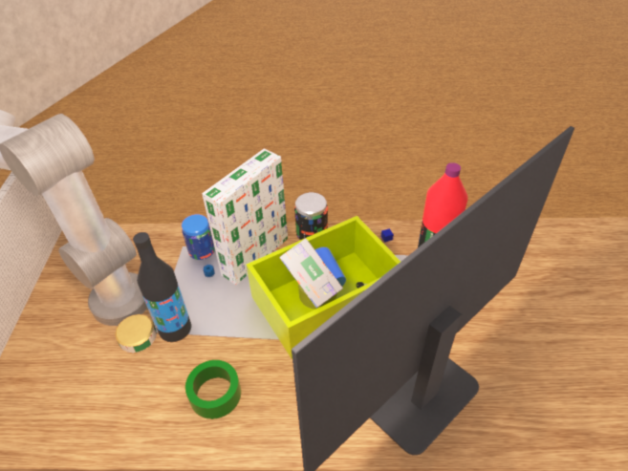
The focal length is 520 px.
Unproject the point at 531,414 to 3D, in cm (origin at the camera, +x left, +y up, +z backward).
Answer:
(-43.2, -35.5, -103.1)

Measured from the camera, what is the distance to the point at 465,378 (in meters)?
1.074

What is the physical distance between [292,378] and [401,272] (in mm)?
535

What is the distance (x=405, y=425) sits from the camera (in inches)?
39.65

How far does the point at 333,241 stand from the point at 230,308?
0.963 feet

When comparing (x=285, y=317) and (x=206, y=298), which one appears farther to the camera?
(x=206, y=298)

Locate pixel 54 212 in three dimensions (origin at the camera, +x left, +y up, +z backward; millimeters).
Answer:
(507, 45, -999)

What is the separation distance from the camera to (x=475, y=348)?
3.736 ft

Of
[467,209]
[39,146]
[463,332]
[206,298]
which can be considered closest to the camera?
[467,209]

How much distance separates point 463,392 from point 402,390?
12.1 cm

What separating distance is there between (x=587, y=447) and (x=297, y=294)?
66.6 centimetres

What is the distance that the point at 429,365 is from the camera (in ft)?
3.000

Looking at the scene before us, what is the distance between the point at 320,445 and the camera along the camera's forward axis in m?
0.791

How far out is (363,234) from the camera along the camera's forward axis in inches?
49.11

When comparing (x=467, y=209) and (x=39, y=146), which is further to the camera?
(x=39, y=146)

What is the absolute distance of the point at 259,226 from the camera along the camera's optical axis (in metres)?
1.243

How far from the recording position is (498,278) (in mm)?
1019
